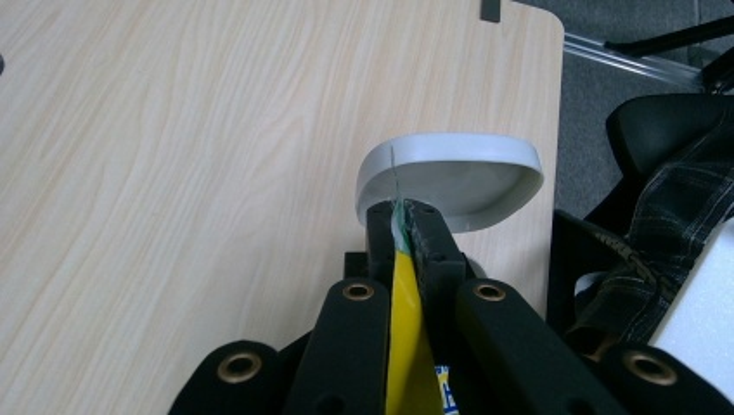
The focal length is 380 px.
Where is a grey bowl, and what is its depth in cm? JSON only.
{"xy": [449, 177], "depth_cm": 16.0}
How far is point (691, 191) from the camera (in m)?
0.249
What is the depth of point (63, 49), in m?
0.334
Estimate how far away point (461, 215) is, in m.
0.195
